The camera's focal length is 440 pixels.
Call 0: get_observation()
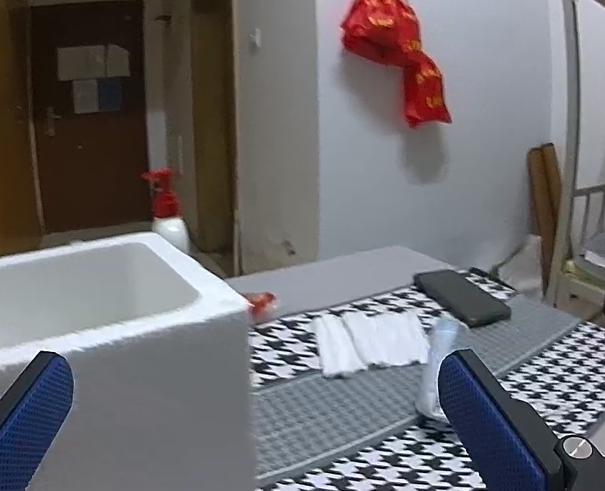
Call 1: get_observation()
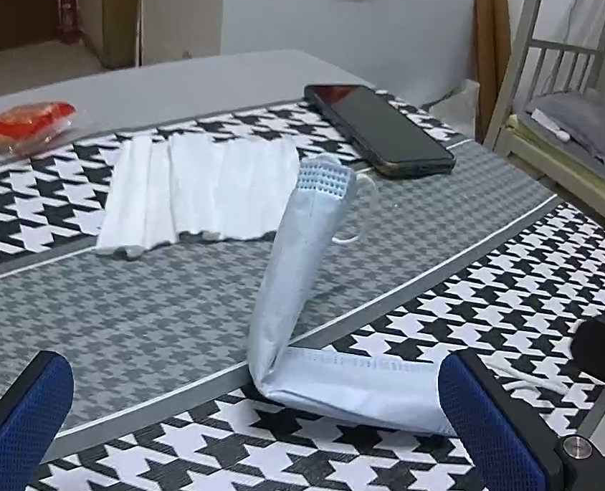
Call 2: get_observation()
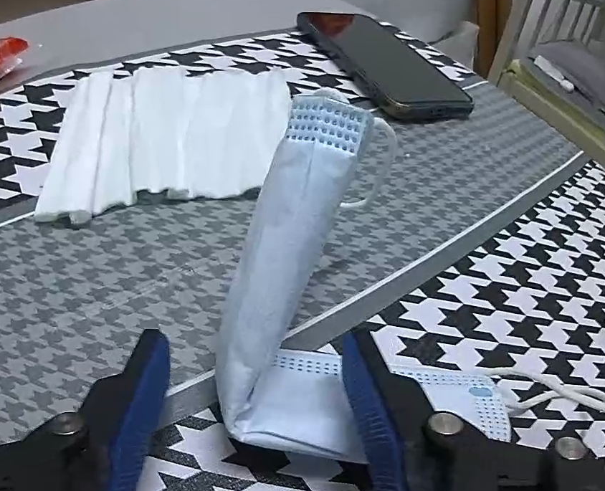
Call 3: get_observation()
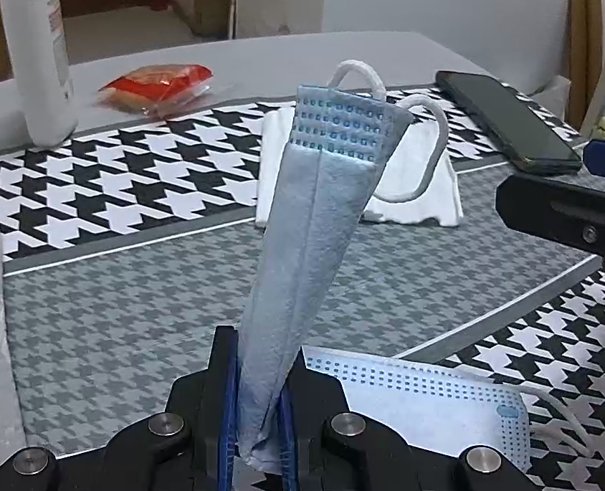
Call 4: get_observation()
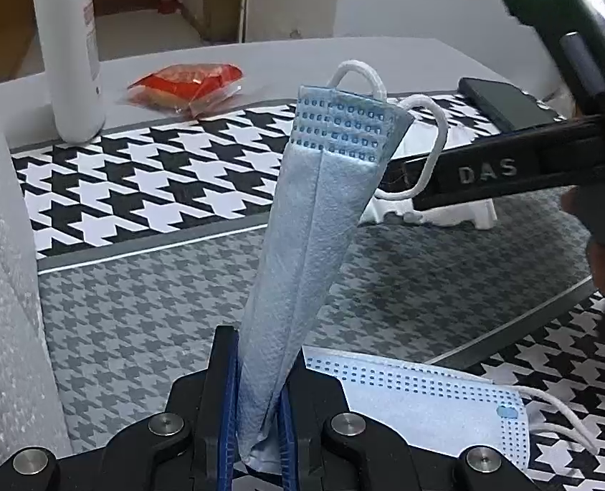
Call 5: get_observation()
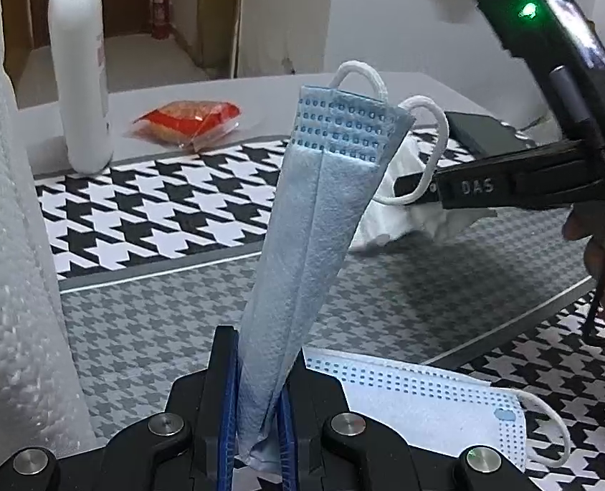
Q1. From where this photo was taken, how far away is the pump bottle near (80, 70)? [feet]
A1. 0.8 ft

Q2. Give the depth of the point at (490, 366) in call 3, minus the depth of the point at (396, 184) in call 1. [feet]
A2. -0.5 ft

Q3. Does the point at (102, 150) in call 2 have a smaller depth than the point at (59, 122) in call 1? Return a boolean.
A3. true

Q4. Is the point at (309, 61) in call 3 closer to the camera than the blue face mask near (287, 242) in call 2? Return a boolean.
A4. false

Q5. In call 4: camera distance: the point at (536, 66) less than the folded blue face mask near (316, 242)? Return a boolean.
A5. false

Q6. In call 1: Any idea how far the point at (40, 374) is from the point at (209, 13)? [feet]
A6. 4.6 ft

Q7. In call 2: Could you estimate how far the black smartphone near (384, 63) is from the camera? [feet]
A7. 1.0 ft

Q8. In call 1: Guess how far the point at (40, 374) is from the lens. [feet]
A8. 0.3 ft

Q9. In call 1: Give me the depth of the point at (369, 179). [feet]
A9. 1.1 ft

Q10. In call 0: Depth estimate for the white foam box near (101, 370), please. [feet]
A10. 0.6 ft

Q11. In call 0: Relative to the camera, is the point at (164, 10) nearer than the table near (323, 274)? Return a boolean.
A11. false

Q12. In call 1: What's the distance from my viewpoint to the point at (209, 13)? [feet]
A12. 4.1 ft

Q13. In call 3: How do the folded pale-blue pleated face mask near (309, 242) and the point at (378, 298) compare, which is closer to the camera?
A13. the folded pale-blue pleated face mask near (309, 242)

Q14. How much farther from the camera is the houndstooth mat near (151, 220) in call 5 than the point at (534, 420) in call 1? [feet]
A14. 0.6 ft

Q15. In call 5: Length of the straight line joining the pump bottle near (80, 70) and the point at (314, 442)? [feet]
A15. 0.9 ft

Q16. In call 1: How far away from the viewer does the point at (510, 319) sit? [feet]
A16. 0.8 ft

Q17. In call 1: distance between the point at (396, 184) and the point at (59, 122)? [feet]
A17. 0.9 ft

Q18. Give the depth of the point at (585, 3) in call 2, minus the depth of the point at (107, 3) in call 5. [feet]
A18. -5.3 ft

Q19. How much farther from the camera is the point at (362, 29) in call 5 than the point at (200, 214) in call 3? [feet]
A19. 3.5 ft

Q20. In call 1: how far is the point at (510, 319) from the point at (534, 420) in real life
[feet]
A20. 0.5 ft

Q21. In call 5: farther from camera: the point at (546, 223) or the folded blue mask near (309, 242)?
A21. the point at (546, 223)

